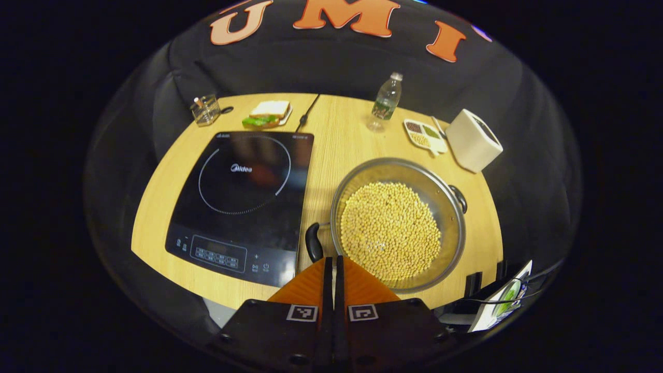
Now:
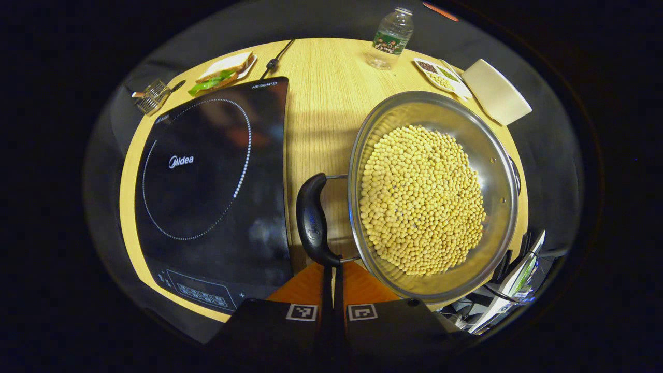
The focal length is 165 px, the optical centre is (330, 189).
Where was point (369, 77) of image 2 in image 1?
[365, 139]
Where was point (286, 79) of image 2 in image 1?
[312, 135]
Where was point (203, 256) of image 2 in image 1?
[241, 226]
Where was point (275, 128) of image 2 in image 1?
[304, 165]
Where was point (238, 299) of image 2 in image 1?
[253, 258]
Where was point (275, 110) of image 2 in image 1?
[304, 159]
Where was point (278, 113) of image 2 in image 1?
[305, 162]
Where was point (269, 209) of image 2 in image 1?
[295, 204]
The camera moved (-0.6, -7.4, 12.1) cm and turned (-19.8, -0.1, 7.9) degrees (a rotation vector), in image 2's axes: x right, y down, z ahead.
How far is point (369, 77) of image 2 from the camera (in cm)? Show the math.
Match in image 1: (365, 139)
Lens distortion: too large to triangulate
Depth: about 23.0 cm
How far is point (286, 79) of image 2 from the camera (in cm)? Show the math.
Match in image 1: (312, 135)
Lens distortion: too large to triangulate
Depth: about 16.2 cm
